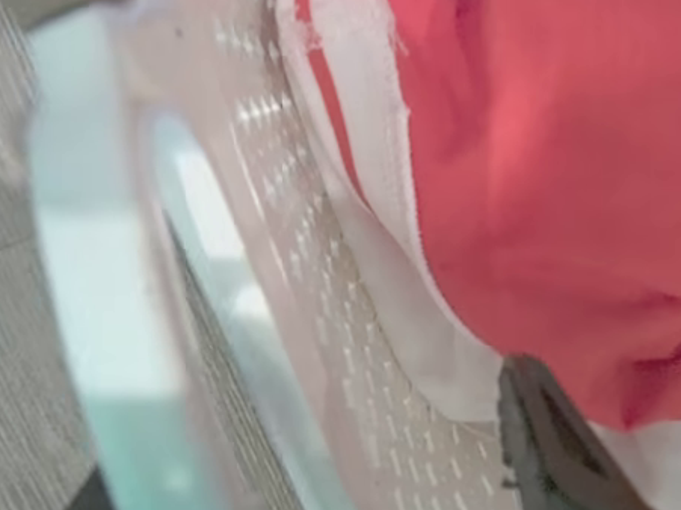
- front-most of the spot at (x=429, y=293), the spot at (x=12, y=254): spot at (x=429, y=293)
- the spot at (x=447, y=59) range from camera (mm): 160
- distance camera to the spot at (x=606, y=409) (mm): 172
